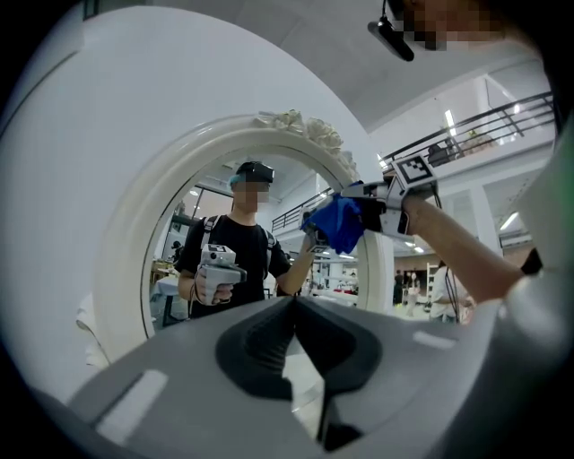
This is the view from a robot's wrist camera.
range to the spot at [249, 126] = 176 millimetres
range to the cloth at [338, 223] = 279 millimetres
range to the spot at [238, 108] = 175 millimetres
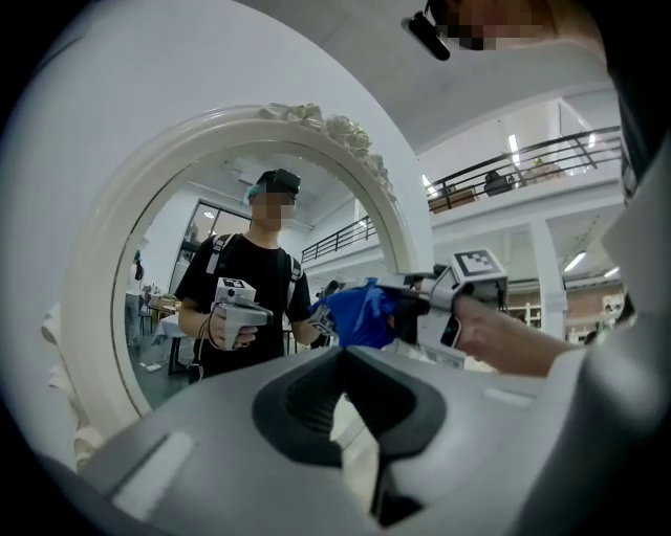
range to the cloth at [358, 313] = 239 millimetres
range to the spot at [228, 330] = 259 millimetres
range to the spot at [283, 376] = 63 millimetres
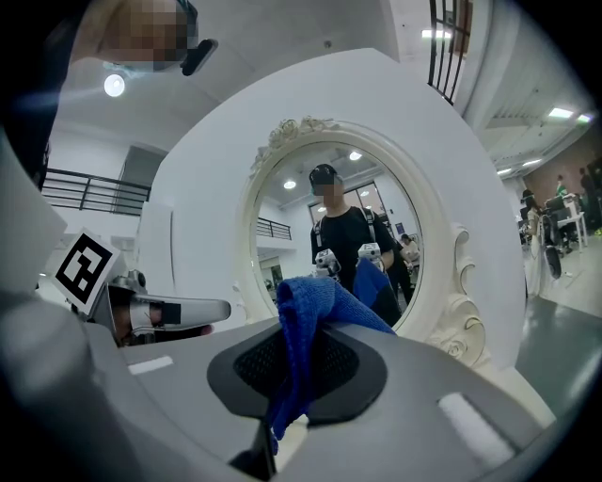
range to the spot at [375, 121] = 271 millimetres
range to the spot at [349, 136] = 286 millimetres
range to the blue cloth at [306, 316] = 78 millimetres
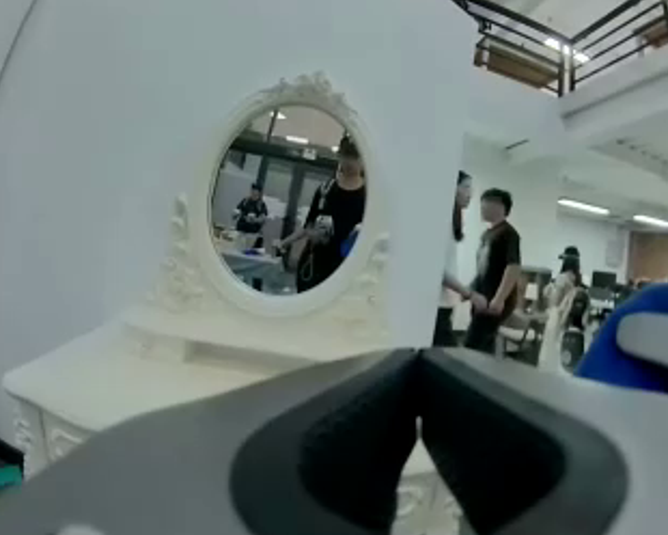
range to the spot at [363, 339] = 1005 millimetres
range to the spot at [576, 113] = 2322 millimetres
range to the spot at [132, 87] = 898 millimetres
